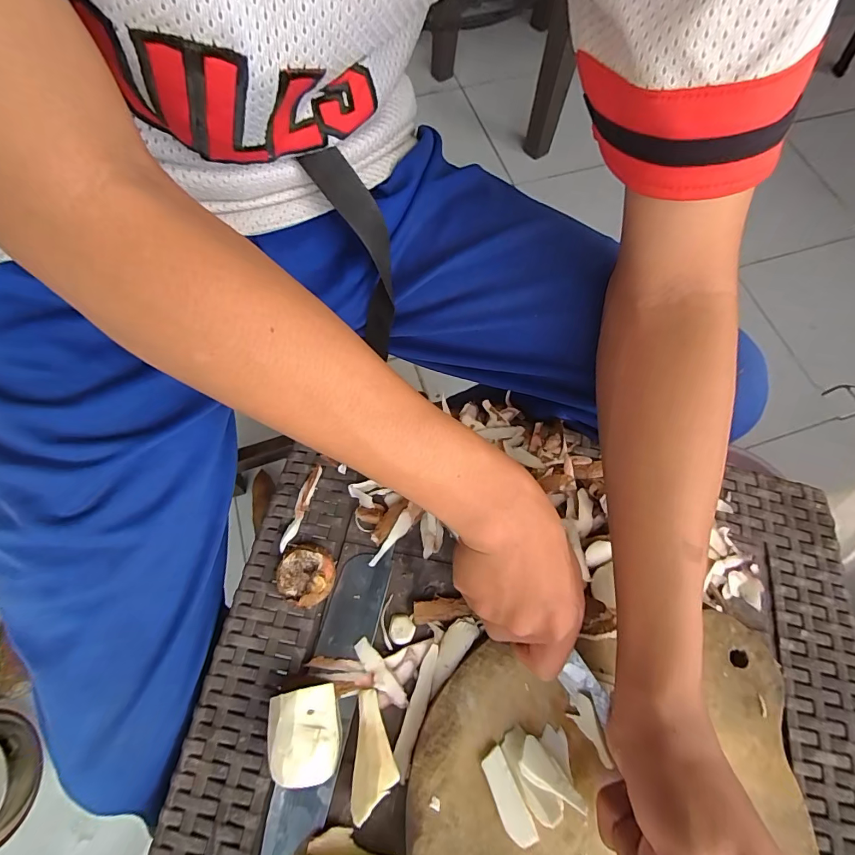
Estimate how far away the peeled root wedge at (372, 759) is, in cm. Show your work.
Opposite edges: (369, 689), (359, 828)
Real size ≈ 8.6 cm
Size in the image = √((369 - 359)² + (828 - 689)²) = 139 px
Focal length ≈ 420 px
Depth = focal length · real size / size in the image = 420 · 8.6 / 139 = 26.0 cm
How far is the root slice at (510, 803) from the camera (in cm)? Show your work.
Opposite edges: (487, 754), (529, 847)
Real size ≈ 6.1 cm
Size in the image = √((529 - 487)² + (847 - 754)²) = 102 px
Depth = focal length · real size / size in the image = 420 · 6.1 / 102 = 25.1 cm
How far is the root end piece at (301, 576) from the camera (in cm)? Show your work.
Opposite edges: (307, 543), (307, 609)
Real size ≈ 4.7 cm
Size in the image = 609 - 543 = 66 px
Depth = focal length · real size / size in the image = 420 · 4.7 / 66 = 29.9 cm
